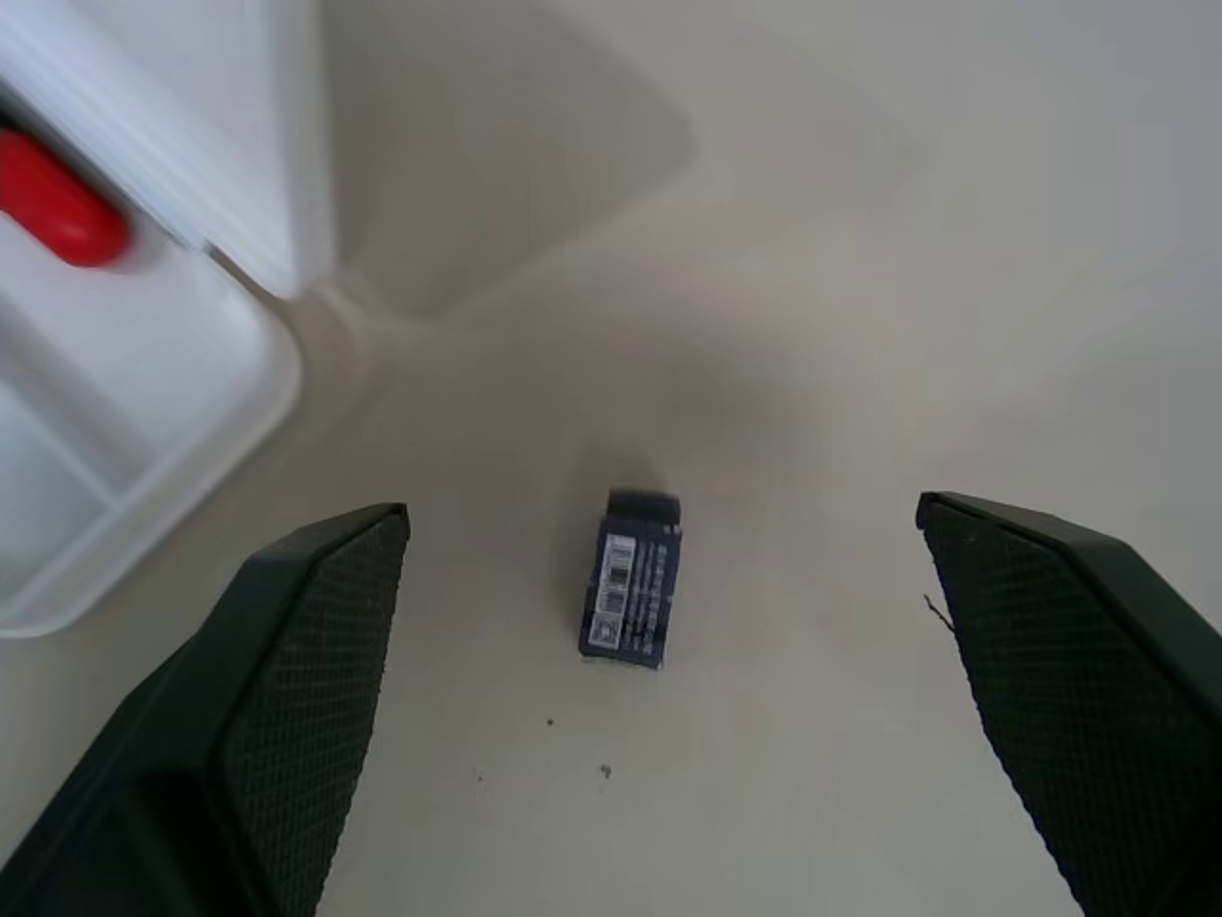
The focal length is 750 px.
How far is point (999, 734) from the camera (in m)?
0.083
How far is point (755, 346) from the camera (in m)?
0.157
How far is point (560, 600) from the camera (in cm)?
14.5
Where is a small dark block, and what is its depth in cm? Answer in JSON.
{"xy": [634, 575], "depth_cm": 14.2}
